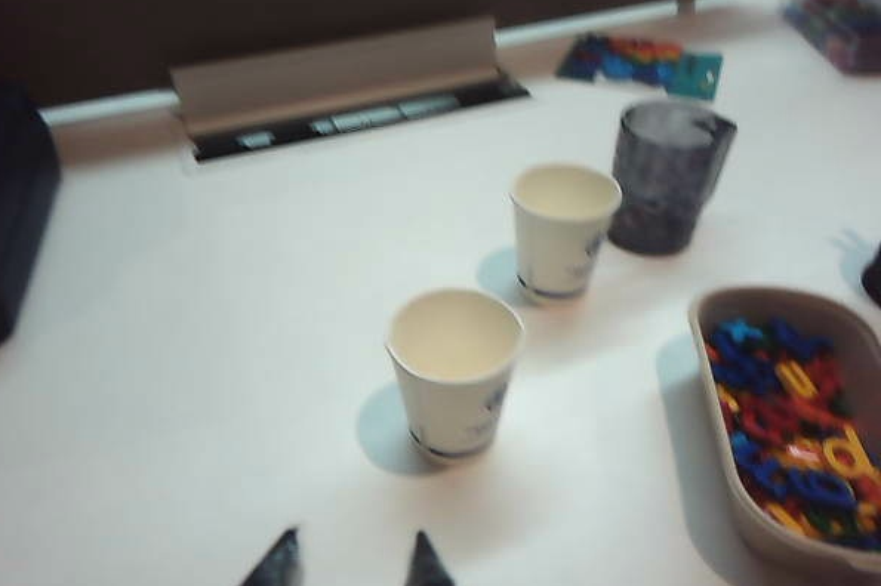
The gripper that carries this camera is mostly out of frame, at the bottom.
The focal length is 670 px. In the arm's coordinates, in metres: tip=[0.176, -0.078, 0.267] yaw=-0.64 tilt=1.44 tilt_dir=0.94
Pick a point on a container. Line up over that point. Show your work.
Container: pixel (813, 315)
Going straight down, the gripper lands: below the image
Offset right in the image ≈ 0.248 m
Offset up in the image ≈ 0.291 m
Image right, in the arm's axes = (cos(yaw), sin(yaw)) = (cos(-0.64), sin(-0.64)) = (0.802, -0.597)
Image up, in the arm's axes = (-sin(yaw), cos(yaw)) = (0.597, 0.802)
Move = offset right · image right + offset up · image up = 0.248 · (0.802, -0.597) + 0.291 · (0.597, 0.802) = (0.373, 0.085) m
New position = tip + move = (0.176, -0.078) + (0.373, 0.085) = (0.549, 0.007) m
Distance to move = √(0.373² + 0.085²) = 0.383 m
Lined up before moving (within 0.02 m)? 0.383 ≥ 0.02, so no
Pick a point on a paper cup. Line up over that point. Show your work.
Paper cup: pixel (455, 339)
Going straight down, the gripper lands: below the image
Offset right in the image ≈ 0.016 m
Offset up in the image ≈ 0.254 m
Image right, in the arm's axes = (cos(yaw), sin(yaw)) = (cos(-0.64), sin(-0.64)) = (0.802, -0.597)
Image up, in the arm's axes = (-sin(yaw), cos(yaw)) = (0.597, 0.802)
Move = offset right · image right + offset up · image up = 0.016 · (0.802, -0.597) + 0.254 · (0.597, 0.802) = (0.164, 0.194) m
New position = tip + move = (0.176, -0.078) + (0.164, 0.194) = (0.340, 0.116) m
Distance to move = √(0.164² + 0.194²) = 0.254 m
Lined up before moving (within 0.02 m)? 0.254 ≥ 0.02, so no
